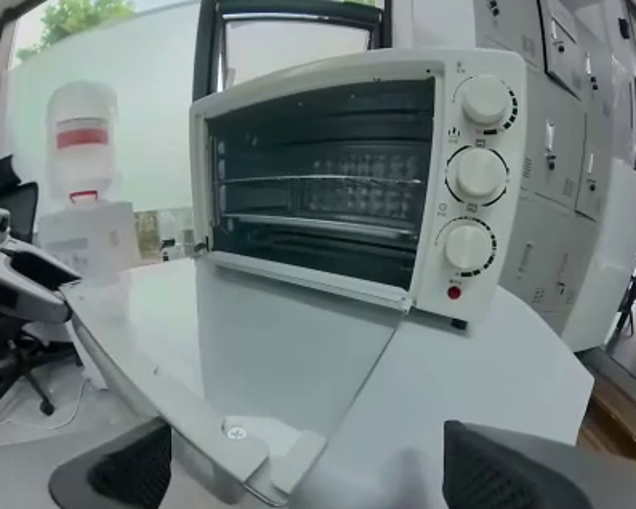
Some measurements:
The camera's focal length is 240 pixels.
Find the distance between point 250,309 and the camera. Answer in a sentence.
Point 250,309 sits about 17.2 cm away.
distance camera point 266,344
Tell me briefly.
Roughly 13.7 cm from the viewpoint.
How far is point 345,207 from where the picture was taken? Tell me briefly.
51.8 cm or so.
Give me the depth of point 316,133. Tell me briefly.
Around 40.0 cm.
